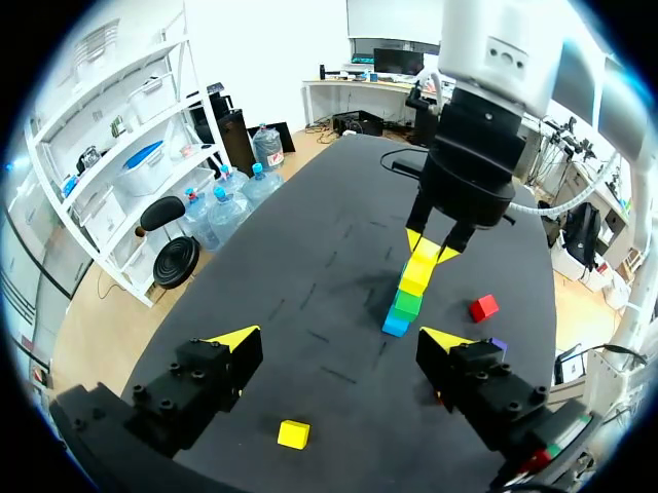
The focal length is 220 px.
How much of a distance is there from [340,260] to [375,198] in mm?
178

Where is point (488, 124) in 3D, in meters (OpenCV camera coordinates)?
(0.104, -0.087, 0.104)

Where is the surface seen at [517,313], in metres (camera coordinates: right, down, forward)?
(0.310, 0.109, 0.268)

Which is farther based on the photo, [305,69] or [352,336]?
[305,69]

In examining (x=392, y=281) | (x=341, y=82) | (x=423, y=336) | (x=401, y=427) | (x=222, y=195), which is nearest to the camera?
(x=423, y=336)

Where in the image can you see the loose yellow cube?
[293, 434]

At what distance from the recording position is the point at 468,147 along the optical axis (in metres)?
0.122

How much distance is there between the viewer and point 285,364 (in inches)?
10.13

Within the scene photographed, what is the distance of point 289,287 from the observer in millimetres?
332

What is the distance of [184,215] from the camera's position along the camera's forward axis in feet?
3.403

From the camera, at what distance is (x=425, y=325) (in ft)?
0.922

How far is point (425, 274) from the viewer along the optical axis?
232mm

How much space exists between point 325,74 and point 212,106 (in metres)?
1.443

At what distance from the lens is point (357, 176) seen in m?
0.513

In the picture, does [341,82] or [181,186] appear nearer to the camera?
[181,186]

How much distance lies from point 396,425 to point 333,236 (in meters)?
0.323

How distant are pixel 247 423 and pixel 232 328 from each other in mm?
148

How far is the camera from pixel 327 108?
261.9cm
